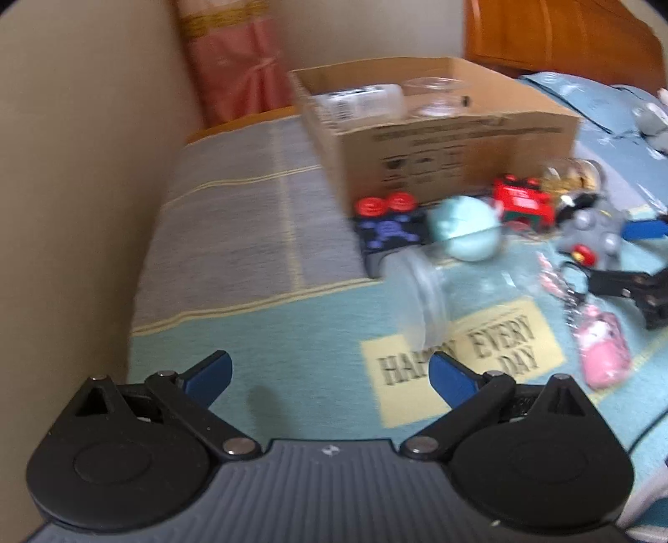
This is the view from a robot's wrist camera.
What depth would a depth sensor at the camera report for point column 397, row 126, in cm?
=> 17.3
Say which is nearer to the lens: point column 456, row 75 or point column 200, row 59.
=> point column 456, row 75
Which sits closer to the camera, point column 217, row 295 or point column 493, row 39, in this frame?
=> point column 217, row 295
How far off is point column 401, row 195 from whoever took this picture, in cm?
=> 20.5
